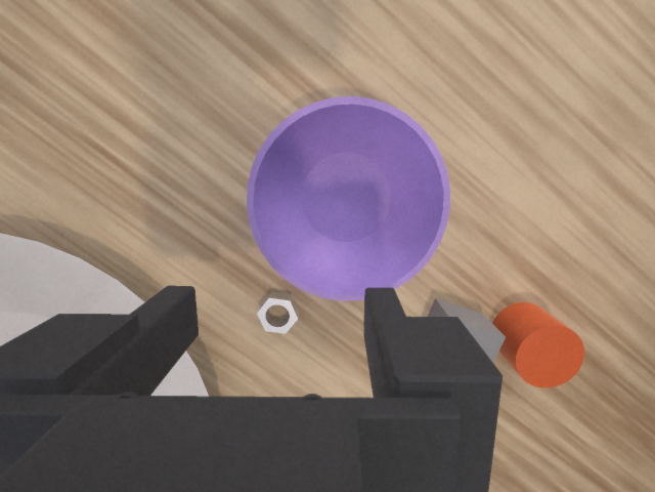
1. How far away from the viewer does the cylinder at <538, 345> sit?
Around 180 millimeters.
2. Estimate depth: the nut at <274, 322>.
Around 206 millimeters.
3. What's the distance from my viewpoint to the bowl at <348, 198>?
Around 191 millimeters.
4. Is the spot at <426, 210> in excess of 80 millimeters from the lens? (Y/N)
Y.
